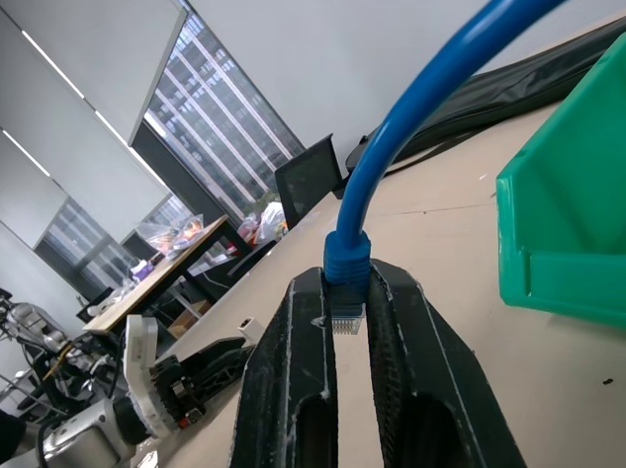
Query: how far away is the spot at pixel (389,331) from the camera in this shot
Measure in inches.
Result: That's 2.7 in.
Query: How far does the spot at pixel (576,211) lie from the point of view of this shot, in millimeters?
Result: 193 mm or so.
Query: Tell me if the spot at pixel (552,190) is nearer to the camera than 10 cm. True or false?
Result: false
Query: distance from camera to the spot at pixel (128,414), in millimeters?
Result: Its depth is about 344 mm.
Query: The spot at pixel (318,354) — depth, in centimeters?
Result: 6.4 cm, roughly.
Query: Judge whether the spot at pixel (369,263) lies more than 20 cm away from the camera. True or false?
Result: false
